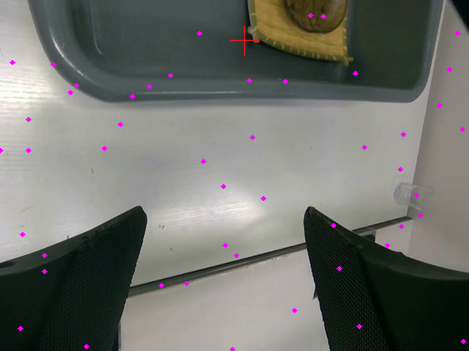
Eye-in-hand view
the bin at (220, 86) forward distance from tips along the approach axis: 14.5 cm.
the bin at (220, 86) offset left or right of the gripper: Left by 0.8 cm.
